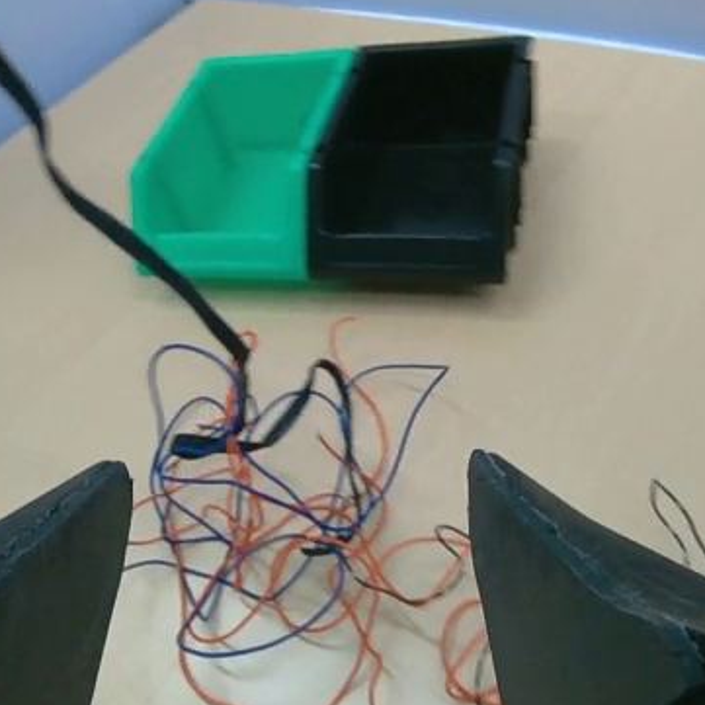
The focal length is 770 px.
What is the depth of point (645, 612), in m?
0.074
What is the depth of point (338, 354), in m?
0.462
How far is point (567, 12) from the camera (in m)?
0.632
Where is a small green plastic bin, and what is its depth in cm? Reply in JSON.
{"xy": [217, 184], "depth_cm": 58.9}
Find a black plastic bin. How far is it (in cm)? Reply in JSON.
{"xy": [422, 153], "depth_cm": 57.1}
